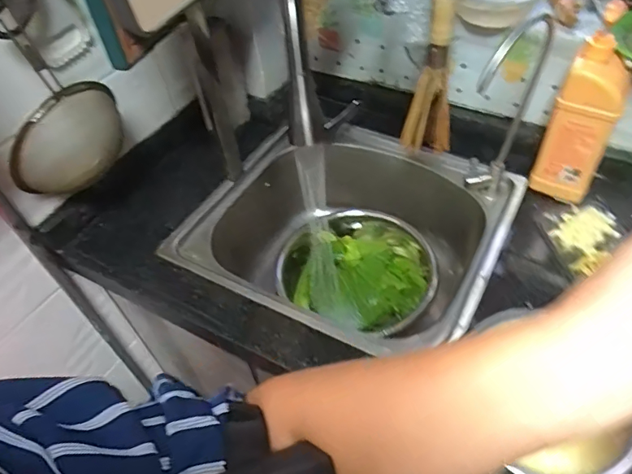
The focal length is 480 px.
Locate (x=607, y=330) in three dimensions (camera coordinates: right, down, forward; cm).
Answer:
(13.8, 4.4, 22.0)

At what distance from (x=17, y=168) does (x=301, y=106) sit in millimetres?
383

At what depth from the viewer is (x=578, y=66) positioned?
24.29 inches

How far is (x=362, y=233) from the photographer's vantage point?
92.4 centimetres

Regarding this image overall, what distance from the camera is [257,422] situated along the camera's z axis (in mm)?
285

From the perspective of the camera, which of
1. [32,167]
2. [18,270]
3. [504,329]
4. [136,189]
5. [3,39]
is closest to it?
[504,329]

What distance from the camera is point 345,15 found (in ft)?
2.750

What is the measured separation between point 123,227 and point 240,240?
19.5cm

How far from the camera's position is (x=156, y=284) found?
705mm

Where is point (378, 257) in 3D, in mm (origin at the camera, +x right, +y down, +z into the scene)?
(110, 35, 831)

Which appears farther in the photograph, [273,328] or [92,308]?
[92,308]

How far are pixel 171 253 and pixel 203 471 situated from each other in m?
0.539

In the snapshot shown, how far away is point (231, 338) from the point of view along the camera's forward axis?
0.636m

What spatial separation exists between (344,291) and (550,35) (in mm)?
479

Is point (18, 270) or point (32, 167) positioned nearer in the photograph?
point (32, 167)

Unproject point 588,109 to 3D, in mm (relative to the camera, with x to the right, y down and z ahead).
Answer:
(372, -174, 632)

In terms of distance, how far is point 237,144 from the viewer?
3.100 ft

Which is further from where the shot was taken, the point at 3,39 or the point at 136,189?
the point at 136,189

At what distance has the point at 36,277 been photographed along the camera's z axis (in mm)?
755

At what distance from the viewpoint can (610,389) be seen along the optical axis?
0.212 m

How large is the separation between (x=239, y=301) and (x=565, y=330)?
0.498 meters

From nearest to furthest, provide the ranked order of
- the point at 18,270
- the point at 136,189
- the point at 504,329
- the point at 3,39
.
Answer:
the point at 504,329, the point at 3,39, the point at 18,270, the point at 136,189

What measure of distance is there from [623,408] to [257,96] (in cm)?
80.3
